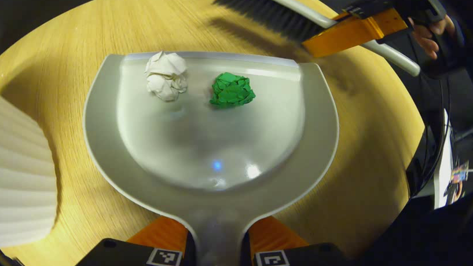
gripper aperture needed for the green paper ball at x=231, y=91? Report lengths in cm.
Close to 3.8 centimeters.

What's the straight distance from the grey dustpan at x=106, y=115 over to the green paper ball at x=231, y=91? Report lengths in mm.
Roughly 120 millimeters.

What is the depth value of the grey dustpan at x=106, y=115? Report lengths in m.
That's 0.151 meters.

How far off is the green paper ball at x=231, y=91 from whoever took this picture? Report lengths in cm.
I'd say 16.7 centimeters.

